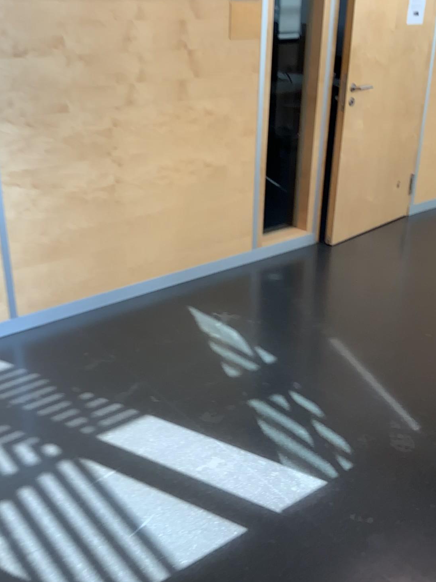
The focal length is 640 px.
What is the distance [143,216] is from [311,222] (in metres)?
1.34

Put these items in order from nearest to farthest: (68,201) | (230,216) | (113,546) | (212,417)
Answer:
(113,546), (212,417), (68,201), (230,216)

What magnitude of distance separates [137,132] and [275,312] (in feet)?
3.94

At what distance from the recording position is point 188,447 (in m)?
2.43

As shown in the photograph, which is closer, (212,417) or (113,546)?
(113,546)

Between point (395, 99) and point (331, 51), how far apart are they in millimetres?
773

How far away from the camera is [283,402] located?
8.92 ft

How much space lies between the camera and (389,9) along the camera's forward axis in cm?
414

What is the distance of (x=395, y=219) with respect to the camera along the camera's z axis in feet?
16.2

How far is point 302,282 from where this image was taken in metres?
3.85

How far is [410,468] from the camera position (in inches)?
92.4

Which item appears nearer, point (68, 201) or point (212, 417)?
point (212, 417)

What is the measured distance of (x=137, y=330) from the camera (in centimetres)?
326

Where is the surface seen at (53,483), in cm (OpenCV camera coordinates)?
(-57, 67, 223)

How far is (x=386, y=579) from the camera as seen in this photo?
191cm

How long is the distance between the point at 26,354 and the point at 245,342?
3.46 ft

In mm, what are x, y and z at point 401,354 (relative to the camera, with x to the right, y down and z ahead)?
(862, 299, 3082)

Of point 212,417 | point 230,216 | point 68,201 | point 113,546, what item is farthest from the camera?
point 230,216

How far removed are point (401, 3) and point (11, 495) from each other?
12.3 ft

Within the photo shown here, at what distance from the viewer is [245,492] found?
2.23 metres

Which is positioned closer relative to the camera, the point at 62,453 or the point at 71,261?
the point at 62,453

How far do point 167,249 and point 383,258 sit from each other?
56.8 inches

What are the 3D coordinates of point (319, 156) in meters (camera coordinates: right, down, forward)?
(0.67, -0.88, 4.20)
